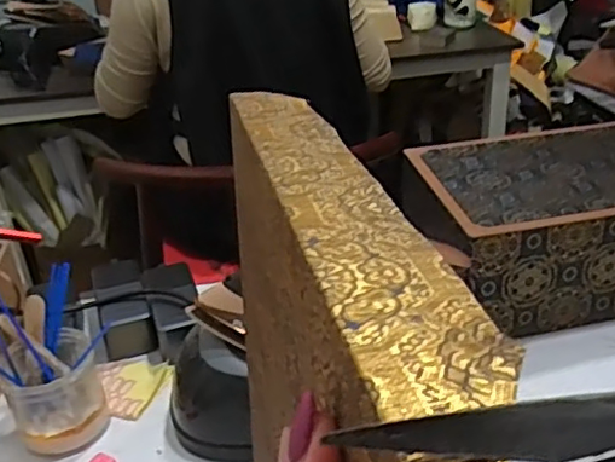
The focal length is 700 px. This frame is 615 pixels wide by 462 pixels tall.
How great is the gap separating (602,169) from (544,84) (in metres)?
1.349

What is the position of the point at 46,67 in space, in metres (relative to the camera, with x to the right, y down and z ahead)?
(-0.594, -0.375, 1.689)

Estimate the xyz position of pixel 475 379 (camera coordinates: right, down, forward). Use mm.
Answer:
(32, 28, 131)

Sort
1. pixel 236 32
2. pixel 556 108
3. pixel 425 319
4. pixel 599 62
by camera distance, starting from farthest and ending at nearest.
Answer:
pixel 556 108, pixel 599 62, pixel 236 32, pixel 425 319

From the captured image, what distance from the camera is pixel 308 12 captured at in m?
1.309

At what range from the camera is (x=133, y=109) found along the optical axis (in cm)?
136.0

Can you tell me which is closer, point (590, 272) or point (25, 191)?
point (590, 272)

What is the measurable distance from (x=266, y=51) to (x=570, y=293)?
0.759m

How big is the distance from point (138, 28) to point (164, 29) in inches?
1.83

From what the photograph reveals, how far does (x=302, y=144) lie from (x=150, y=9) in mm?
1043

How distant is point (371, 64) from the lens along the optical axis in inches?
55.85

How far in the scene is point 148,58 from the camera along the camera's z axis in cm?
128.6

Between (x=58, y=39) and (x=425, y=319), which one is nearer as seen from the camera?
(x=425, y=319)

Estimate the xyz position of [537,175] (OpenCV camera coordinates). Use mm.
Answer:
(266, -64, 793)

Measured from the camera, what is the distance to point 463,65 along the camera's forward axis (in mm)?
1820

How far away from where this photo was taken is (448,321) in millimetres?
153

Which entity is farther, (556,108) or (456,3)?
(556,108)

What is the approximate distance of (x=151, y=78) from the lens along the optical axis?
1316mm

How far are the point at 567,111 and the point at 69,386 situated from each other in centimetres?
175.1

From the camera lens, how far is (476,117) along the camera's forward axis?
208.3 cm

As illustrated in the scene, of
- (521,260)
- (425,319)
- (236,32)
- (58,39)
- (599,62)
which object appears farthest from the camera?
(58,39)

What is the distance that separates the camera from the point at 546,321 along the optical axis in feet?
2.492

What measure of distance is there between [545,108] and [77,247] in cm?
137.5
